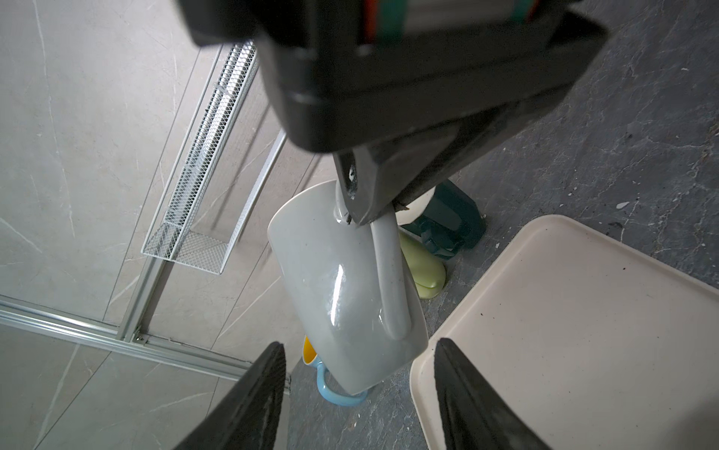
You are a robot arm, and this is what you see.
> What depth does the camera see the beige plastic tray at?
Estimated at 20.9 centimeters.
